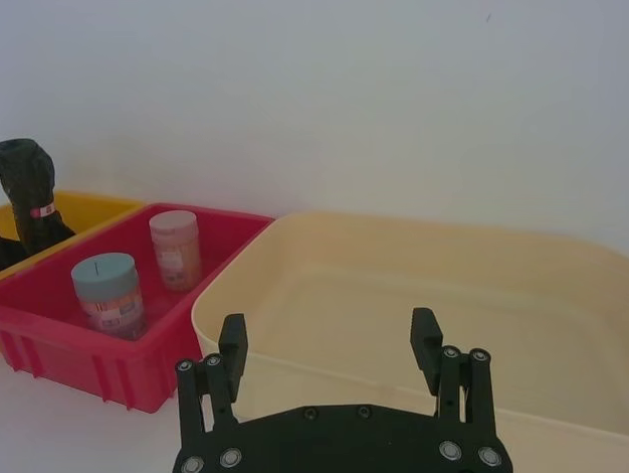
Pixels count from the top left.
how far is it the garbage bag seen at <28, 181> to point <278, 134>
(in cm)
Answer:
27.0
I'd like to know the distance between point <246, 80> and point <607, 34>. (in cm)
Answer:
33.4
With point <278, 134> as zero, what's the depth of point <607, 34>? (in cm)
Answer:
-12.9
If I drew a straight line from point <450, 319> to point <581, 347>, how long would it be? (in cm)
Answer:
11.5
